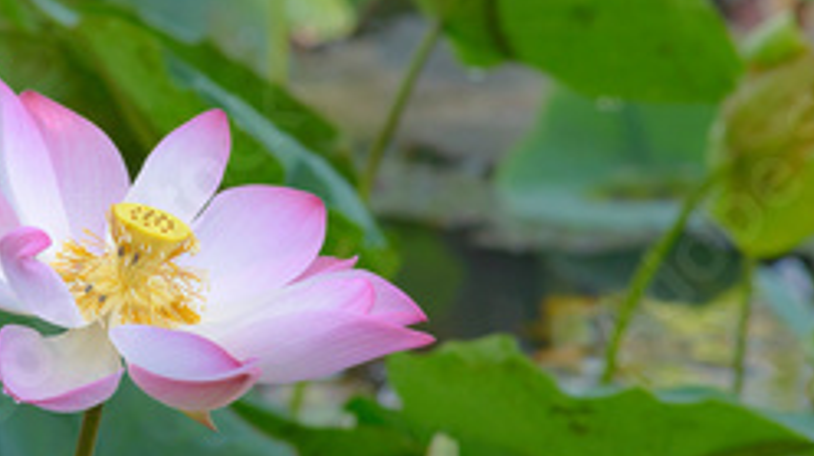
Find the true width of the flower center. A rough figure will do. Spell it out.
Fifty-three millimetres.
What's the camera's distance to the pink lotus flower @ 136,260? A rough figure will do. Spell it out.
One thousand thirty-five millimetres.
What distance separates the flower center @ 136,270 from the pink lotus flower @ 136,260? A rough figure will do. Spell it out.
Three millimetres.
